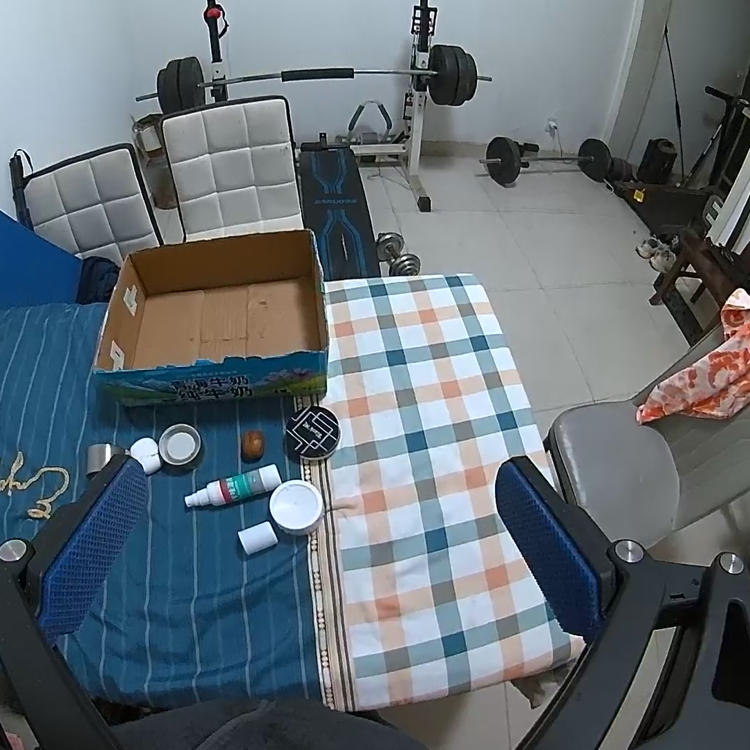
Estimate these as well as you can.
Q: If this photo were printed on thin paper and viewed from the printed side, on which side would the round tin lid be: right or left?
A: Left.
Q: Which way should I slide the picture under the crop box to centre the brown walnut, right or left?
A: Right.
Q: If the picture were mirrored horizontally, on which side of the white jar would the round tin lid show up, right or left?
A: Right.
